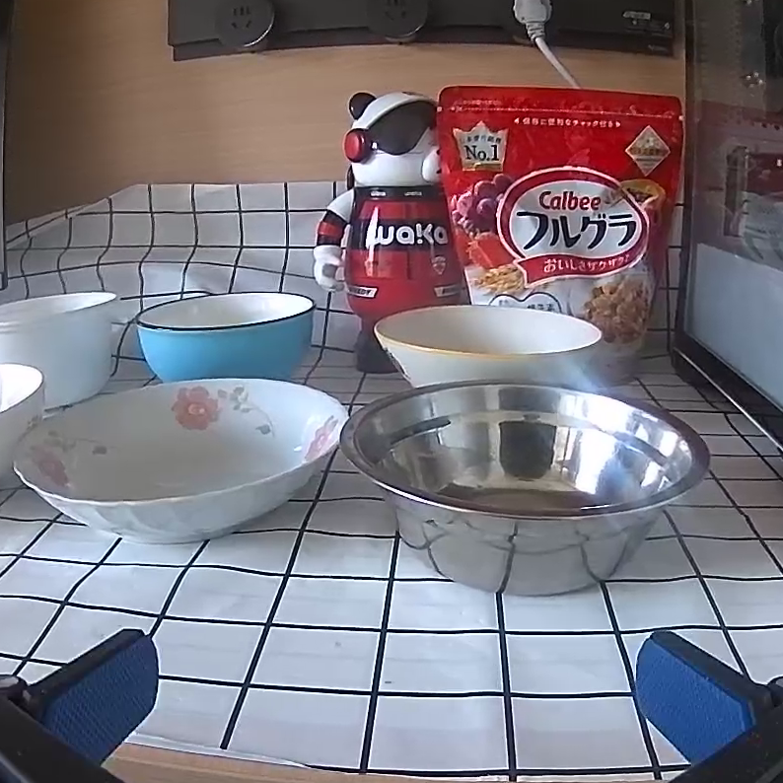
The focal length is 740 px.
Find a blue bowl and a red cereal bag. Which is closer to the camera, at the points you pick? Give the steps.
Blue bowl: pixel (260, 332), depth ~ 49.7 cm
Red cereal bag: pixel (561, 185), depth ~ 56.9 cm
Compare the depths: 49.7 < 56.9
Closer: blue bowl
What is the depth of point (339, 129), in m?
0.667
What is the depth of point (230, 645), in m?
0.281
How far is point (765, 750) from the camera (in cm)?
7.0
